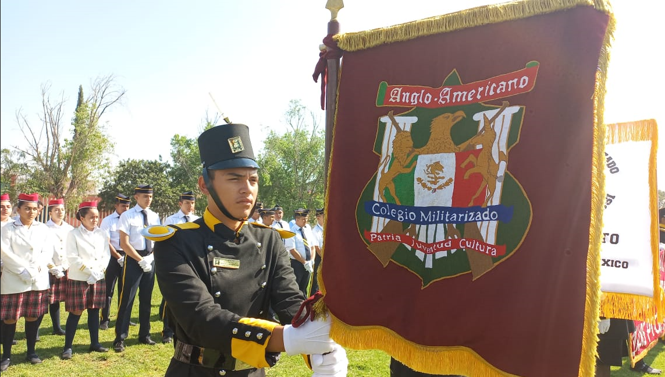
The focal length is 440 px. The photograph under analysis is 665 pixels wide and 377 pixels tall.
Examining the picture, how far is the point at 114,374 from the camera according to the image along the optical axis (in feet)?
16.6

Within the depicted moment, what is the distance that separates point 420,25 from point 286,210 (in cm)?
2514

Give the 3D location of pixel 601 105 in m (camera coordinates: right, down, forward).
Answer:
(0.95, -0.29, 1.55)

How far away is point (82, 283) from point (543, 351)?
620 cm

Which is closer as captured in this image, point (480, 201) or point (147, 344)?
point (480, 201)

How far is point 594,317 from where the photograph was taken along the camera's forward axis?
4.99 ft

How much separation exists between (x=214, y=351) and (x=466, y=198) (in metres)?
1.33

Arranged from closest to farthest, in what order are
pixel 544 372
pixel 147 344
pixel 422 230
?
pixel 544 372 < pixel 422 230 < pixel 147 344

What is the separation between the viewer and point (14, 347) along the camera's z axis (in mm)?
6121

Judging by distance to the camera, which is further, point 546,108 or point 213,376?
point 213,376

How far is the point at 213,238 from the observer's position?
220cm

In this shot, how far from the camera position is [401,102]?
1.94 meters

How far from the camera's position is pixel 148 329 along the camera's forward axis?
643 centimetres

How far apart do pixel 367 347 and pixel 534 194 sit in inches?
35.4

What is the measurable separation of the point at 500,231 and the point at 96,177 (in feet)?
93.3

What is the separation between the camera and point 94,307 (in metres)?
5.98

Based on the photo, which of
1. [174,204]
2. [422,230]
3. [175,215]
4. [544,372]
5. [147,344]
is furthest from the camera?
[174,204]

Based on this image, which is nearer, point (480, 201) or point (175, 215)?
point (480, 201)

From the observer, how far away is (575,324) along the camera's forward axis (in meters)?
1.54

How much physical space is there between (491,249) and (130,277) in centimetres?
593

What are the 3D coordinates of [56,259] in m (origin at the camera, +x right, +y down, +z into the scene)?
(-4.17, 1.07, 6.62)

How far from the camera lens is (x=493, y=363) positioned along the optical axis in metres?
1.64

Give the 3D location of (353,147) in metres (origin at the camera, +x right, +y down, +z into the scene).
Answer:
(0.10, -0.19, 2.03)
